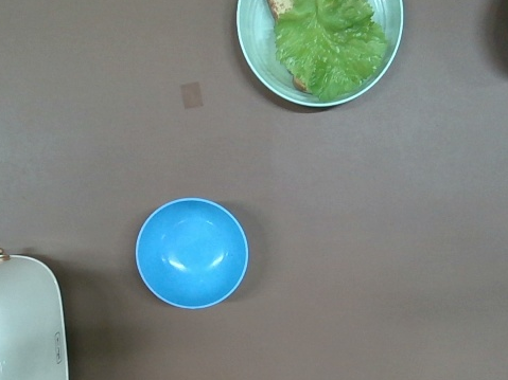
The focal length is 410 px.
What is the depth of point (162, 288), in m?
0.512
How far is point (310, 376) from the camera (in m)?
0.578
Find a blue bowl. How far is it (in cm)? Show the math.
Position in the image: (191, 245)
Edge pixels: (136, 253), (247, 253)
Size in the image = 247 − 136 = 111 px
Real size ≈ 13.5 cm
Distance = focal length × real size / size in the image = 410 × 13.5 / 111 = 49.9 cm
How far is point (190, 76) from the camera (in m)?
0.510
